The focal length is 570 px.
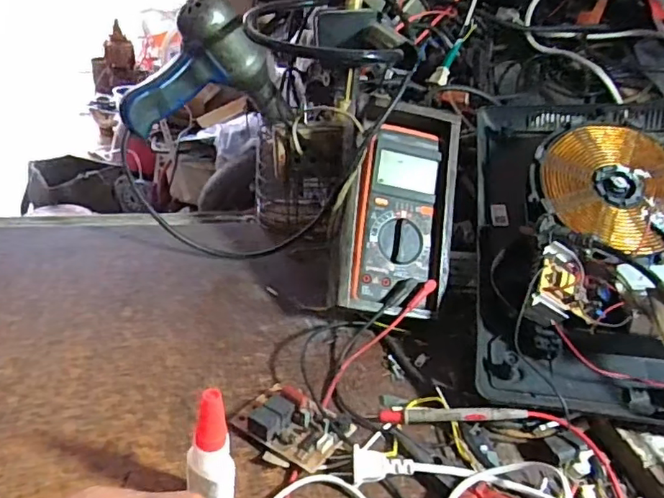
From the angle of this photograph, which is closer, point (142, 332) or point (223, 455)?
point (223, 455)

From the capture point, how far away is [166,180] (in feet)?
7.091

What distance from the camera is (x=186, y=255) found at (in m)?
0.597

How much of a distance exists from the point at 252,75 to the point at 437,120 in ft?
0.635

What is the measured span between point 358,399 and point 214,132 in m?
1.741

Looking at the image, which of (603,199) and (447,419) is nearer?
(447,419)

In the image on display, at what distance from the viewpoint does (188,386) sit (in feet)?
1.522

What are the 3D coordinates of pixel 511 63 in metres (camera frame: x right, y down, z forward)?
(0.277, -0.286, 0.872)

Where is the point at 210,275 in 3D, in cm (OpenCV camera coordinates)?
(-12.3, 2.7, 57.9)

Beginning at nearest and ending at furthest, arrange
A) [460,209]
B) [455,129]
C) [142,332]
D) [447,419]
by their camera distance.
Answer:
[447,419] → [142,332] → [455,129] → [460,209]

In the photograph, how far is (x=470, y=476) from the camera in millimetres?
397

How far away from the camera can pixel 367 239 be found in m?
0.541

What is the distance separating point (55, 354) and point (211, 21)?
32.7 centimetres

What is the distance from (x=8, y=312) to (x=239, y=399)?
0.222 meters

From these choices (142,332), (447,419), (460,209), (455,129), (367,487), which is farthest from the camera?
(460,209)

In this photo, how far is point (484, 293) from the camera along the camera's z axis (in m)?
0.505

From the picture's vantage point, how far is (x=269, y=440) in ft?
1.358

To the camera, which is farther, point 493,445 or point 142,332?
point 142,332

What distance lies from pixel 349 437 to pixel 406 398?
0.070 meters

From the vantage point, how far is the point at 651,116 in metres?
0.682

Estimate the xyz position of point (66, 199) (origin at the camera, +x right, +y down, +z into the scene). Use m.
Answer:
(-0.976, -0.181, 2.119)

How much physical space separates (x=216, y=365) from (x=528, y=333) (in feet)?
0.868

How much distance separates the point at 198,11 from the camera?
21.04 inches
